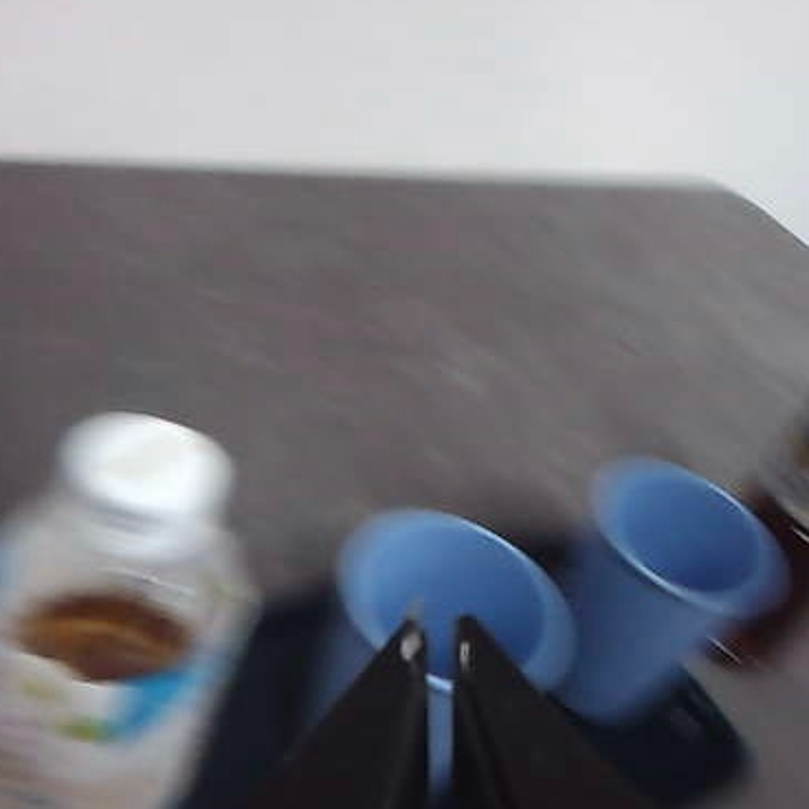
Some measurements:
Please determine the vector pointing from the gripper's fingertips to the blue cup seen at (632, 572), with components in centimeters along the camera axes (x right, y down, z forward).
[7.9, 3.8, 29.3]
